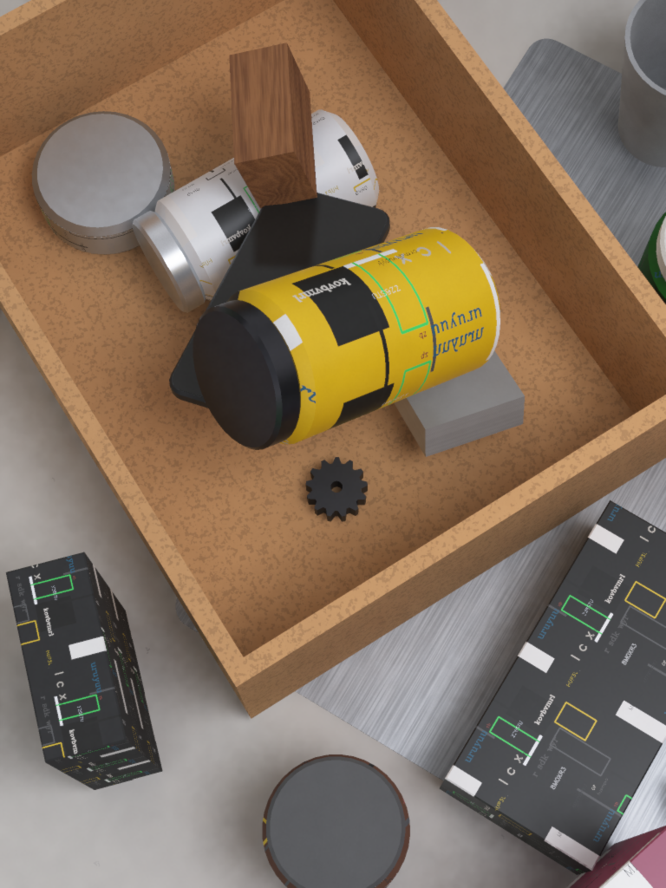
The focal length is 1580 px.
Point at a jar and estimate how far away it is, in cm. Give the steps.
Location: (345, 337)
Edge pixels: (202, 393), (492, 277)
Apparent span = √((492 - 202)² + (393 - 277)²) = 312 px
True span ≈ 16.2 cm
Depth = focal length · true span / apparent span = 1580 · 16.2 / 312 = 82.0 cm
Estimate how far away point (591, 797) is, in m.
0.824
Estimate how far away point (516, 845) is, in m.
0.877
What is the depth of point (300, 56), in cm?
102.3
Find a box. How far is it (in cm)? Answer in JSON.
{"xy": [577, 702], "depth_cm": 83.9}
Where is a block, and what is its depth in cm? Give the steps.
Location: (272, 126)
Edge pixels: (266, 46), (277, 204)
Apparent span = √((277 - 266)² + (204 - 46)²) = 158 px
True span ≈ 8.8 cm
Depth = focal length · true span / apparent span = 1580 · 8.8 / 158 = 88.0 cm
